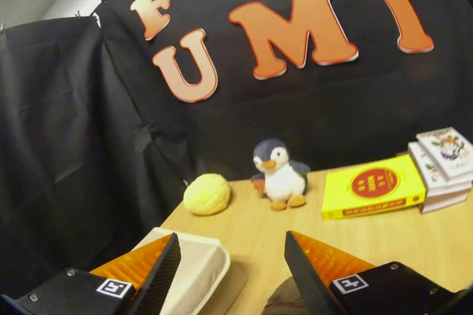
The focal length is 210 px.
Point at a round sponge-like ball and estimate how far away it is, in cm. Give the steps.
Pixel: (207, 194)
Endpoints: (184, 194), (230, 194)
Size in the image = 230 − 184 = 46 px
Actual size ≈ 15.1 cm
Distance = focal length × actual size / size in the image = 210 × 15.1 / 46 = 68.9 cm
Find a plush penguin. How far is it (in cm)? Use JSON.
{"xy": [284, 178], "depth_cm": 57.2}
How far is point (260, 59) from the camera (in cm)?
67.4
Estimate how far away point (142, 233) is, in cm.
100.5
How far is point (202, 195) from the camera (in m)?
0.642
